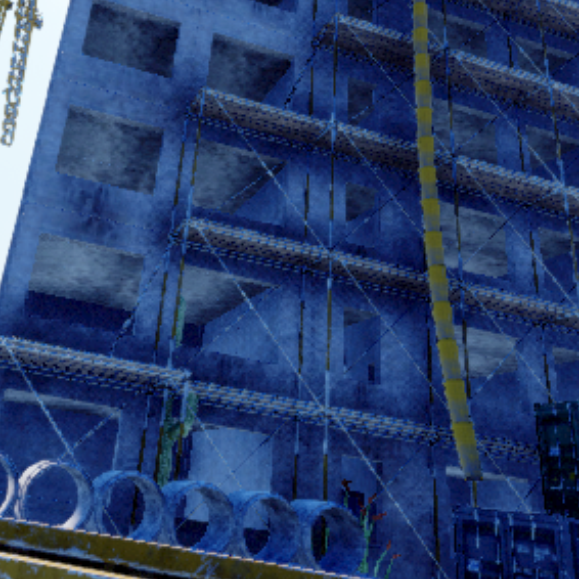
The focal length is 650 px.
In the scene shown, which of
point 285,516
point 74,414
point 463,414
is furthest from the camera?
point 74,414

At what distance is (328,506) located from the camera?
12.9 metres

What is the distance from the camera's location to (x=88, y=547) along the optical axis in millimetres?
3724

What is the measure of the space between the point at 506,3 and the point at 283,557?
2180cm

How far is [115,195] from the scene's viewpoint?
57.1ft

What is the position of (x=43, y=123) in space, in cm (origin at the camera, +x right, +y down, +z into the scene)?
(-689, -465, 1707)

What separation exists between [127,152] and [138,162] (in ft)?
2.47

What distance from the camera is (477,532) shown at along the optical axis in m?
15.4

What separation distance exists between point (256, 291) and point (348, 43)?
28.8ft

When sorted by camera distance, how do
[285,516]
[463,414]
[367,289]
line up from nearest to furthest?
[285,516]
[463,414]
[367,289]

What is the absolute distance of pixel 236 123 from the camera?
761 inches

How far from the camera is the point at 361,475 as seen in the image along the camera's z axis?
876 inches

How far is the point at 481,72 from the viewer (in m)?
23.2

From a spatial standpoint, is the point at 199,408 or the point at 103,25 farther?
the point at 103,25

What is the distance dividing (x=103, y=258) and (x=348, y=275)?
7.25m

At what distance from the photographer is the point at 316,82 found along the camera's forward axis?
2152 cm

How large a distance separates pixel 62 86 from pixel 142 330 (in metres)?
7.36

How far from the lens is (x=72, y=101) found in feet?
57.3

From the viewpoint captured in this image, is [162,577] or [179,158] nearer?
[162,577]

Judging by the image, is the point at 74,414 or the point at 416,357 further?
the point at 74,414

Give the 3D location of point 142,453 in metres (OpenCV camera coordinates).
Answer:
(-3.60, 3.82, 15.97)

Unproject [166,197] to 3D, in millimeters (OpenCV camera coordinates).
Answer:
(-3508, -2634, 18106)

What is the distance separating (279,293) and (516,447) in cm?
698
